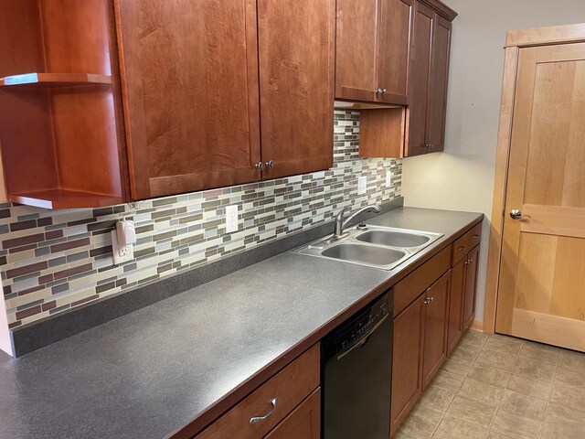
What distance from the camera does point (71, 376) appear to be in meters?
1.13

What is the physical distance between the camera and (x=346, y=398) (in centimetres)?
161

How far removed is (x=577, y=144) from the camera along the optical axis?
276 cm

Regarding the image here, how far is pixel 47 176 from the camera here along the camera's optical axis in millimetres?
1253

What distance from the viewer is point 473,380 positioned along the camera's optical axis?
8.79ft

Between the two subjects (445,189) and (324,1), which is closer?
(324,1)

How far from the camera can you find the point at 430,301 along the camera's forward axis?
2.28 m

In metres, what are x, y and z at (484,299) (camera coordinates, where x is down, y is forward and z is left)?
(0.59, 3.24, -1.42)

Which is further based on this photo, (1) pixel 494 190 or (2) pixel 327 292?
(1) pixel 494 190

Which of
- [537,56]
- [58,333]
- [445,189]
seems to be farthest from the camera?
[445,189]

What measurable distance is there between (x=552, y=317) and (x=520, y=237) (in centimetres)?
59

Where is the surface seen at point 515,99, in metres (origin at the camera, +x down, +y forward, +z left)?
(-0.79, 2.89, -1.46)

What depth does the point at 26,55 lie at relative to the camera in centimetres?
117

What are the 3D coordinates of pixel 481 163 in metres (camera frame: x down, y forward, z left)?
(-0.39, 3.08, -1.32)

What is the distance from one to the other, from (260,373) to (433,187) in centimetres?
252

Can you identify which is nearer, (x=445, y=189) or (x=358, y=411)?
(x=358, y=411)

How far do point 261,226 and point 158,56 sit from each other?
3.52 feet

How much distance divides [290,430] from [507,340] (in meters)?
2.42

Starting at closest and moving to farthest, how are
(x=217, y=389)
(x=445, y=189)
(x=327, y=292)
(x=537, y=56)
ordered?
(x=217, y=389) → (x=327, y=292) → (x=537, y=56) → (x=445, y=189)

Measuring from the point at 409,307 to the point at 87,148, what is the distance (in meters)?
1.53

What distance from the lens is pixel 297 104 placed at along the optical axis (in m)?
1.67

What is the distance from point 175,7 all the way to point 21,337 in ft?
3.28

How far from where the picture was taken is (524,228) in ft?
9.89
